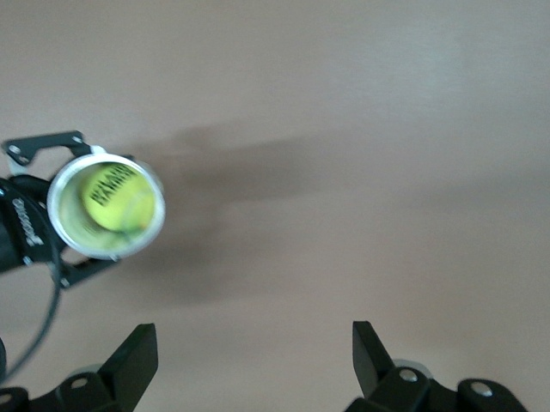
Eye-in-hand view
1. Would moving the gripper 60mm in its pointing direction leave it still before the can seen at (60,225)? True or false?
true
2. tell me up or down in the wrist image to point at the can seen at (60,225)
Answer in a sentence.
For the fingers to point right at the can seen at (60,225), the wrist-cam view says move up.
3. fingertips—the yellow tennis ball seen at (112,199) distance? Answer in a sentence.
The yellow tennis ball seen at (112,199) sits 168mm from the gripper's fingertips.
4. is the can seen at (60,225) on the gripper's right side
True or false?
false
